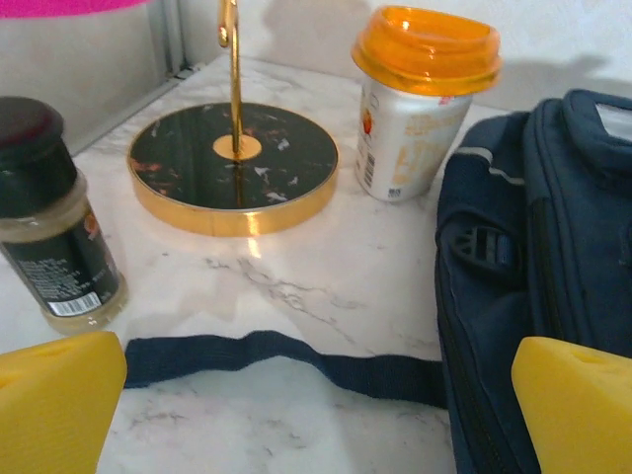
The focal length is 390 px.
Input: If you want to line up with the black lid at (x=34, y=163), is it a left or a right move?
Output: left
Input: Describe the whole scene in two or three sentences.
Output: A white marble-patterned surface holds a spice-style jar with a black lid, a round black stand with gold trim and a gold post, and a white cup with an orange lid. A dark blue bag sits on the right, with a strap stretching from it across the surface to the left. Two yellow gripper fingers show at the lower corners.
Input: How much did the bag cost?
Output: Can't tell from the photo.
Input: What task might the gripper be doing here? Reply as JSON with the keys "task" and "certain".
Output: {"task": "possibly handling the dark blue bag or its strap", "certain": false}
